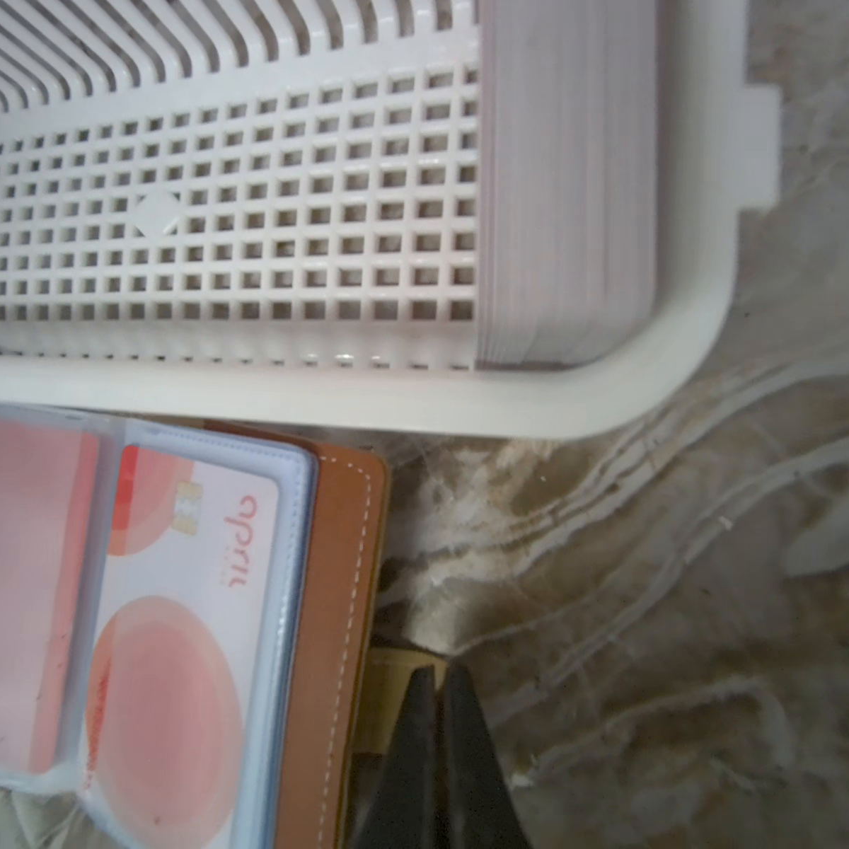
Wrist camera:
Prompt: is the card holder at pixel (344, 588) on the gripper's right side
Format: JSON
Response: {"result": false}

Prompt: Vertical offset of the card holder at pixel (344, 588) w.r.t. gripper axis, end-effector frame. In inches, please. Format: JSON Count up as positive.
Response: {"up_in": 0.5}

